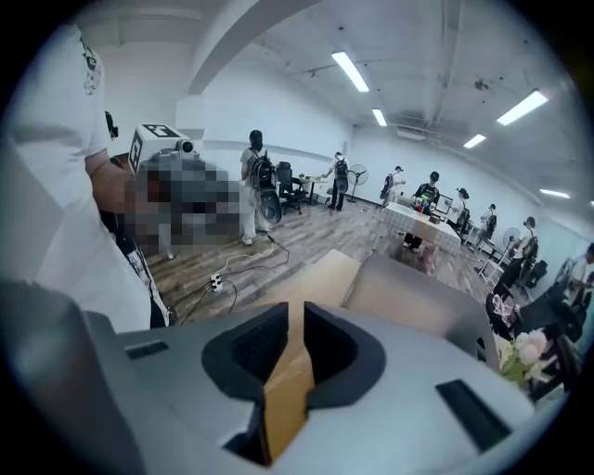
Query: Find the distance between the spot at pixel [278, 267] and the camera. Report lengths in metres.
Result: 1.697 m.
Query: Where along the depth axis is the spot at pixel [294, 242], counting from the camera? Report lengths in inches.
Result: 87.8 in.
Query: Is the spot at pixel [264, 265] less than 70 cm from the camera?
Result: No.
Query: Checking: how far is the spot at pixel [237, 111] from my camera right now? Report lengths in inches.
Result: 71.5 in.
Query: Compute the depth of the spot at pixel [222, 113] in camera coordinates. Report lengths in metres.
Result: 1.663 m.
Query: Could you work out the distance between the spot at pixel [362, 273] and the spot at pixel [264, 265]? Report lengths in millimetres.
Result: 1549 mm.
